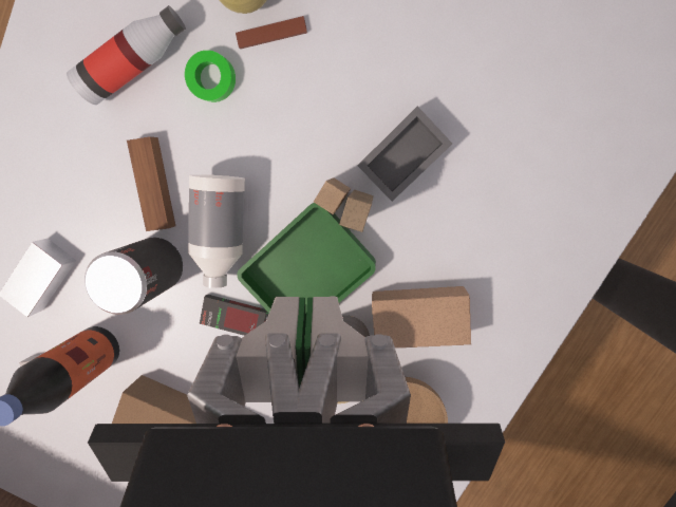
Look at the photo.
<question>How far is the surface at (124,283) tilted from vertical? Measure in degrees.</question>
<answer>90°</answer>
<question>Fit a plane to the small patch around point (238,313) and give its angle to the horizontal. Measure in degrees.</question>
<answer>0°</answer>
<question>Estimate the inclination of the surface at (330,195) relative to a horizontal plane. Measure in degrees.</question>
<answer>0°</answer>
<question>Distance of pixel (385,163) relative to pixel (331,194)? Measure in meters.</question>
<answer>0.104 meters</answer>
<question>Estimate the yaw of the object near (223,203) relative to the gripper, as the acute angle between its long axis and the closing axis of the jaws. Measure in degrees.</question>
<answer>86°</answer>
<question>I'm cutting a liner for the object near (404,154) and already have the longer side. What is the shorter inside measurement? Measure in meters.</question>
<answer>0.043 meters</answer>
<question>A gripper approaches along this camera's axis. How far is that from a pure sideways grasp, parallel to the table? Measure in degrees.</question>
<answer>78°</answer>
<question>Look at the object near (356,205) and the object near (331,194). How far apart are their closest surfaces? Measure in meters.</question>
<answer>0.004 meters</answer>
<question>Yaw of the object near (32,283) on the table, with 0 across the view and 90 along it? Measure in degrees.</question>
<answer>51°</answer>
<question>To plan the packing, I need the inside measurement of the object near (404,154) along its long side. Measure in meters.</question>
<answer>0.080 meters</answer>
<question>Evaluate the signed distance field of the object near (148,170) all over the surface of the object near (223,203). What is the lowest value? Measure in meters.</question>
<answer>0.034 meters</answer>
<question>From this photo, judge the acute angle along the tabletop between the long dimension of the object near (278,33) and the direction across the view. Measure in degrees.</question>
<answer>11°</answer>
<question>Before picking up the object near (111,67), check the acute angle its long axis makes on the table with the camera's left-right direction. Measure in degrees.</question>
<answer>32°</answer>
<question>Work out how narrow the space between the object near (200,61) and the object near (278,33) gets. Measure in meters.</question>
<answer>0.020 meters</answer>
